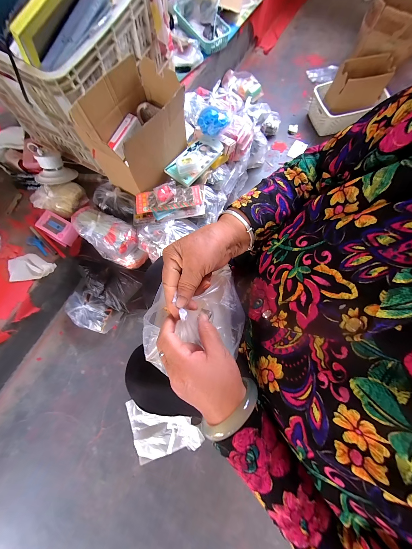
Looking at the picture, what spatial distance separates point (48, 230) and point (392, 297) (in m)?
0.793

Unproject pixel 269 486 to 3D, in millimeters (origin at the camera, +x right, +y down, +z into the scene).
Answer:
(62, 206, 198)

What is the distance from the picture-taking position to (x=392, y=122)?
16.1 cm

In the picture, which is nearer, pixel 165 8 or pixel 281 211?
pixel 281 211

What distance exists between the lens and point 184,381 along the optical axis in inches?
8.15

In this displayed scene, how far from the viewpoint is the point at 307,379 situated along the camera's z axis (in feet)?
0.583

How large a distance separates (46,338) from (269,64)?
1.699 meters

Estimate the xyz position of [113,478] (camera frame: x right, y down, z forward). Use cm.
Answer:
(-30.5, 67.5, 67.2)

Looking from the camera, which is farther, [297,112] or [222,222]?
[297,112]

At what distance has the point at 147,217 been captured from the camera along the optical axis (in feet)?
1.927

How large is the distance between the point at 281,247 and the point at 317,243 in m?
0.045

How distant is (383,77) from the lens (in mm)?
817

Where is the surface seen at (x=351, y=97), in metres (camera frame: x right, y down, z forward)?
(0.637, -0.774, 0.887)

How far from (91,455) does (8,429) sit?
0.299 metres

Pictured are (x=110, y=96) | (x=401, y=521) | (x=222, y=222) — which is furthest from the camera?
(x=110, y=96)

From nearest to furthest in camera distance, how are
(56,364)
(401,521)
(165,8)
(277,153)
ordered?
(401,521)
(165,8)
(56,364)
(277,153)

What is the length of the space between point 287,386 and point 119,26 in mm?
827

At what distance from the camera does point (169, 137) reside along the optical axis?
534 millimetres

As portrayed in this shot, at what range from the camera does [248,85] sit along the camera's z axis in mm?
968

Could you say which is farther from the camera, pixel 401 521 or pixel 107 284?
pixel 107 284

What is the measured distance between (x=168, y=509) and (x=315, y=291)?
2.946ft

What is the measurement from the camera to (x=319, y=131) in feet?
3.149

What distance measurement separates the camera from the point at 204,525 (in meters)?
0.656
